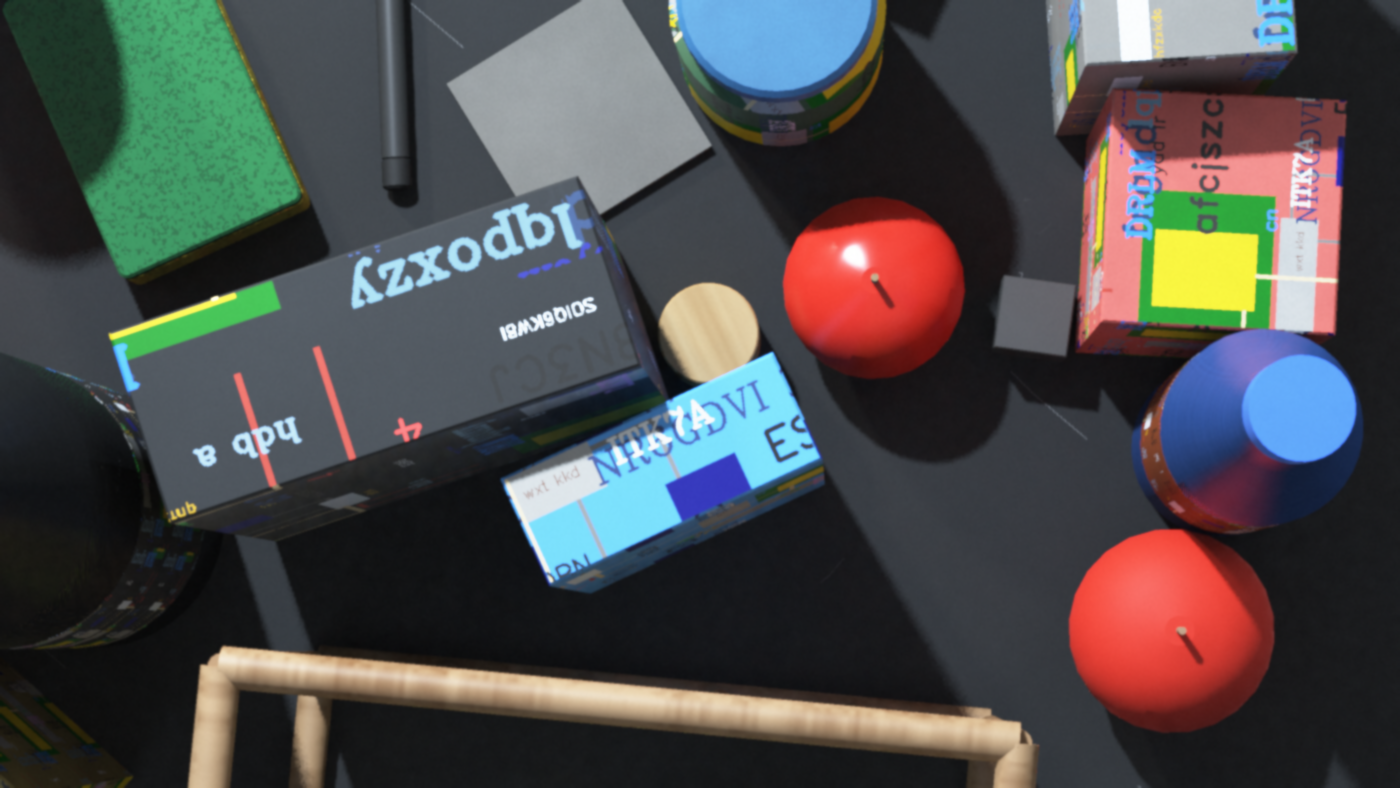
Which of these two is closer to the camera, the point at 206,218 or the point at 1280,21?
the point at 1280,21

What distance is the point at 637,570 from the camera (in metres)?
1.289

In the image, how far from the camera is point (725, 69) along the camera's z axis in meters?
1.203

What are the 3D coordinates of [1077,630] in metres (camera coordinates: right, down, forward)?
(0.125, 0.078, 1.249)

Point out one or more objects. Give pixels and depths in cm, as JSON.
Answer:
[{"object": "sponge", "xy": [159, 125], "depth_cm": 128.8}, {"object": "cylinder", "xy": [708, 333], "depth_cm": 127.0}]

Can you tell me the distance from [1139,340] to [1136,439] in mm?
53

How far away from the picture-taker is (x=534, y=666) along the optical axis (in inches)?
50.71

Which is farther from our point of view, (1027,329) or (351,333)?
(1027,329)

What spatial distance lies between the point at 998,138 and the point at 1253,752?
0.747 feet

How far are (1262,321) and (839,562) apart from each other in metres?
0.195

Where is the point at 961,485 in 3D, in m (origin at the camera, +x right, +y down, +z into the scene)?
(0.090, 0.031, 1.296)

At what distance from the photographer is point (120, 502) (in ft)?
3.660

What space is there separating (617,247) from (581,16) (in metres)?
0.083

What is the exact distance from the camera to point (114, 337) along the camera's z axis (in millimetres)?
1101

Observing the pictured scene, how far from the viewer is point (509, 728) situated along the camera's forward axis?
1.296 meters

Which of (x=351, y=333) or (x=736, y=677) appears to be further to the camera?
(x=736, y=677)

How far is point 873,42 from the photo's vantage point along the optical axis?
4.003ft

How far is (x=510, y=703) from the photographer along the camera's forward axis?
3.538ft
